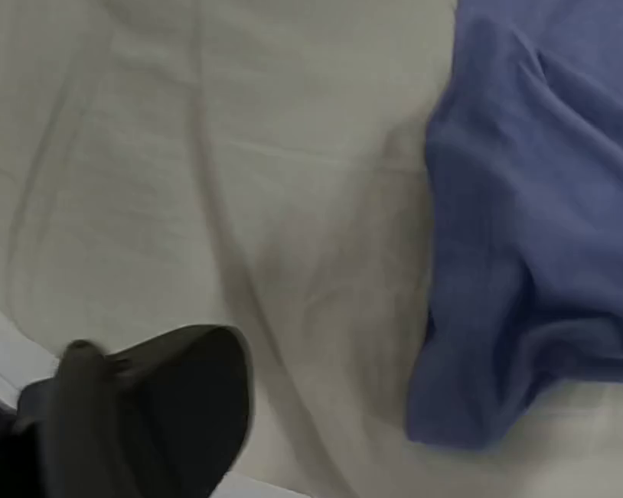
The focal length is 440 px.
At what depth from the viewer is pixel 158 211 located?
0.19 metres

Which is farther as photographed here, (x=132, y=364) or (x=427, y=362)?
(x=427, y=362)

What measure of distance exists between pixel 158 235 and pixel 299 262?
0.06 metres

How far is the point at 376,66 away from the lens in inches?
7.40

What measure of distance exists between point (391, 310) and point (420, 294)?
0.01 m

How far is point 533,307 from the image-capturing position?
0.14 meters

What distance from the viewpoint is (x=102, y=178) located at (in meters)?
0.20

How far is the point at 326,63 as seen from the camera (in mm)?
194

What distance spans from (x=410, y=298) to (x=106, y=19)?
0.793ft

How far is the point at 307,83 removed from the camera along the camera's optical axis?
0.19 m

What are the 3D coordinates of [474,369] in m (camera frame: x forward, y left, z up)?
(0.141, -0.052, -0.044)

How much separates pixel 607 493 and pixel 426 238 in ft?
0.41

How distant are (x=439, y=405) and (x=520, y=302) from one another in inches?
1.81

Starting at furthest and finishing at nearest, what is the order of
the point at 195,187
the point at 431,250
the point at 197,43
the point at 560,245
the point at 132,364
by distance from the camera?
the point at 197,43 → the point at 195,187 → the point at 431,250 → the point at 560,245 → the point at 132,364

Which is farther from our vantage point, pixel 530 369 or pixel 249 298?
pixel 249 298

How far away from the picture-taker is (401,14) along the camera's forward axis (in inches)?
7.66

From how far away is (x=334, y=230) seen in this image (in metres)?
0.17

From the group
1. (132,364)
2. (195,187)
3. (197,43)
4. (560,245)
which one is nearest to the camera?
(132,364)

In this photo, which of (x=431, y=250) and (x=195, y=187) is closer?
(x=431, y=250)

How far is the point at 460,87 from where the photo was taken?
0.569 feet

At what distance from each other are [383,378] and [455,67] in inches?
5.43

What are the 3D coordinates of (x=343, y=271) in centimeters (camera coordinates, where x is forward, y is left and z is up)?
(16.5, -1.2, -0.8)

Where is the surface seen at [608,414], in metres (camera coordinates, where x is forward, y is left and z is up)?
(0.133, -0.101, -0.070)
